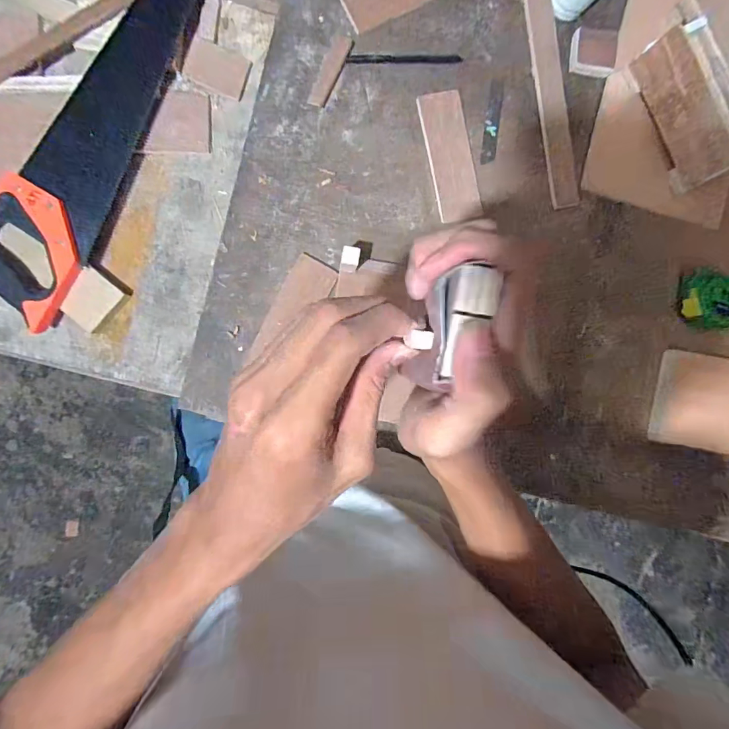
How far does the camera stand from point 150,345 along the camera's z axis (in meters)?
0.54

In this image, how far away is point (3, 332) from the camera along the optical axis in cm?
51.7

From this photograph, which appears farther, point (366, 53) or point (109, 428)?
point (109, 428)

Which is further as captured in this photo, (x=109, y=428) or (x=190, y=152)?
(x=109, y=428)

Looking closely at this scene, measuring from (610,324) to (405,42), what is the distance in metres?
0.42

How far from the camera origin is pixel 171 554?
22.0cm

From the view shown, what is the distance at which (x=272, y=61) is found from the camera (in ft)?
1.58

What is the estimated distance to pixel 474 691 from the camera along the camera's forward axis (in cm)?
22.1

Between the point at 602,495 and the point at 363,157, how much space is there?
509 mm

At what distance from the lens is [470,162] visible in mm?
508

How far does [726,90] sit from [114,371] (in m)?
0.80

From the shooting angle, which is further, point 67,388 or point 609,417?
point 67,388

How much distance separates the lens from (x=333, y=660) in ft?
0.79

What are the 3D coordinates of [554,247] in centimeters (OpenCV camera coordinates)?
(23.1, -14.2, 52.1)

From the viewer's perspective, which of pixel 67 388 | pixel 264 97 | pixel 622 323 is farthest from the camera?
pixel 67 388

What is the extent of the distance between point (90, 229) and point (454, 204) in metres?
0.43

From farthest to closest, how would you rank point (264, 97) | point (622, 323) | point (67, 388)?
1. point (67, 388)
2. point (622, 323)
3. point (264, 97)

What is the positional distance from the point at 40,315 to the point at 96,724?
1.405 ft

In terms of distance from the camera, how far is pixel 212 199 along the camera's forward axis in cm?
53.9

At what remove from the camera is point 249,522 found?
0.682ft

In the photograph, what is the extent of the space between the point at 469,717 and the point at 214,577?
143 mm

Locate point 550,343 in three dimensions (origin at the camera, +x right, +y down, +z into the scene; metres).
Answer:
(0.231, -0.026, 0.533)

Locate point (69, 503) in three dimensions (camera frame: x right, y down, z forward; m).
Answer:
(-0.905, 0.427, 1.315)
